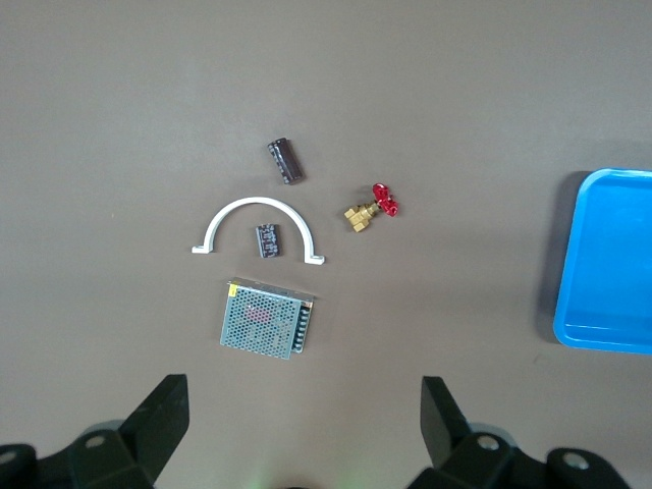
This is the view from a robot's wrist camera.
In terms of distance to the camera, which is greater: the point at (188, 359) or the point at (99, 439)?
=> point at (188, 359)
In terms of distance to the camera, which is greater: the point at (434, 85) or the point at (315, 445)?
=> point at (315, 445)
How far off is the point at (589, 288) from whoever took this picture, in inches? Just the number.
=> 23.4
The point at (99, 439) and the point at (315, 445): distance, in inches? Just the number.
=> 24.7
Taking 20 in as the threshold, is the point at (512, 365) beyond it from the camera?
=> Yes.
